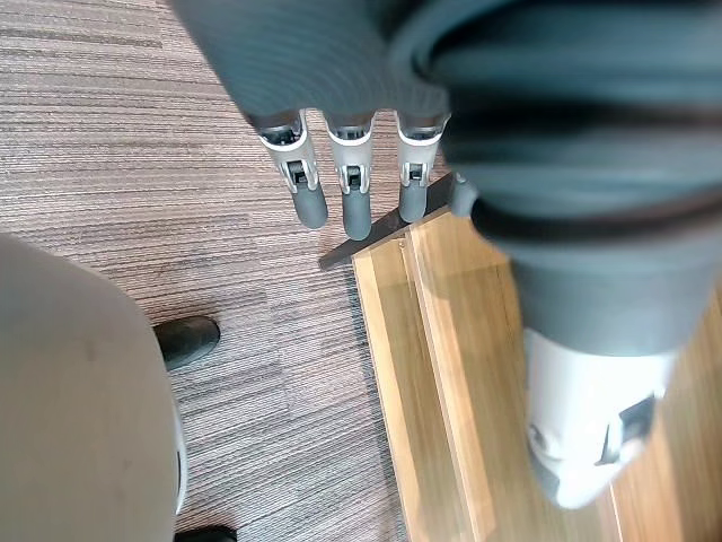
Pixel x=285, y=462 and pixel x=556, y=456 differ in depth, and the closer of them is pixel x=556, y=456.
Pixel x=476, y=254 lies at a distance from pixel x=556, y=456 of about 29.7 centimeters.
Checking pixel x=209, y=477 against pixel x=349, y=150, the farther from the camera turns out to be pixel x=209, y=477.
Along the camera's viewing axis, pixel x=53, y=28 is 46.0 centimeters out.
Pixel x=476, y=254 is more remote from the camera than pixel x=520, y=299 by 28.8 centimeters.
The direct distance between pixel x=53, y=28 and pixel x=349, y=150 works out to 61.8 centimeters.
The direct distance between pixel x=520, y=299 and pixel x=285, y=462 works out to 57.7 centimeters.
